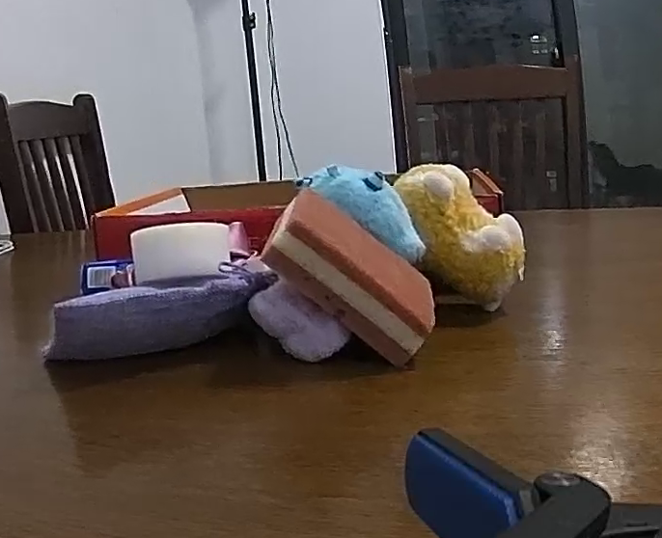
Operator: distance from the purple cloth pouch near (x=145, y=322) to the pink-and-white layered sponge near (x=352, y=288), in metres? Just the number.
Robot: 0.123
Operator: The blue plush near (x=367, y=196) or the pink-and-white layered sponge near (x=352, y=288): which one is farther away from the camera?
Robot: blue plush
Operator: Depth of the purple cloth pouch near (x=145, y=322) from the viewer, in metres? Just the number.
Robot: 0.406
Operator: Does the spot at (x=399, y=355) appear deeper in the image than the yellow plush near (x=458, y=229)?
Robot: no
